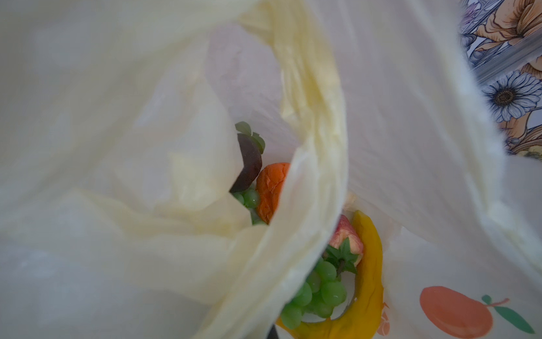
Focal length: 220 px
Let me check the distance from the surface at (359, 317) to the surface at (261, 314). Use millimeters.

181

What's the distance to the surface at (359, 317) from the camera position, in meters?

0.211

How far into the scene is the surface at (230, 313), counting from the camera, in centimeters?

7.3

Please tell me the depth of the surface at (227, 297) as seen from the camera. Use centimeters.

8.0

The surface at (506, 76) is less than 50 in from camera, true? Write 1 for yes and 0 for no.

1

